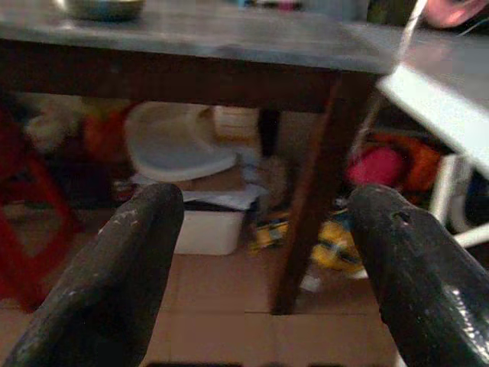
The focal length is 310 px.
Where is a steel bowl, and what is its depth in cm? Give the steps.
Location: (121, 11)
Edges: (61, 10), (140, 10)
Apparent size = 140 - 61 = 79 px
Actual size ~ 10.1 cm
Distance from the camera = focal length * actual size / apparent size = 310 * 10.1 / 79 = 39.6 cm
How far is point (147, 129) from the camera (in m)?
0.940
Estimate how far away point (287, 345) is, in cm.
78.5
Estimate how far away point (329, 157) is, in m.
0.522
